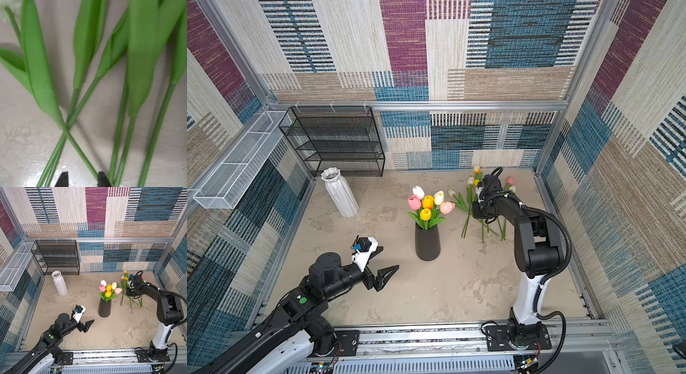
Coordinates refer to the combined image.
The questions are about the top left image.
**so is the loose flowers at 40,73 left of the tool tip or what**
Yes

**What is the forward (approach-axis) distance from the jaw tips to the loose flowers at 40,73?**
5.7 cm

